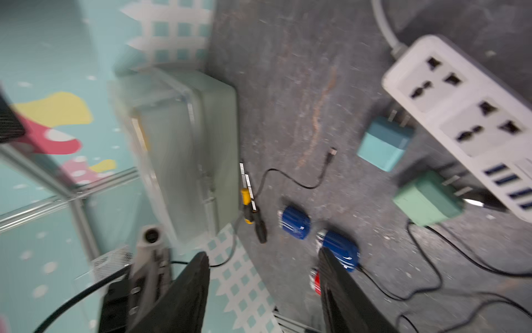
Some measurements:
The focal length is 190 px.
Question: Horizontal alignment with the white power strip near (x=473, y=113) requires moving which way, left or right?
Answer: Right.

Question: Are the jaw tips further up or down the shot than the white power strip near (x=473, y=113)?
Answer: Down.

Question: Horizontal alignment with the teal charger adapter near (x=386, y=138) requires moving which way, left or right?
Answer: Right.

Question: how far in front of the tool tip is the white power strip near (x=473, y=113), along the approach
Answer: Approximately 8.8 cm.

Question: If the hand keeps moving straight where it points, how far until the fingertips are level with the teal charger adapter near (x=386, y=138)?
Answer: Approximately 13.1 cm.

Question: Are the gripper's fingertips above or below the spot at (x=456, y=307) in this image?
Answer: Above.

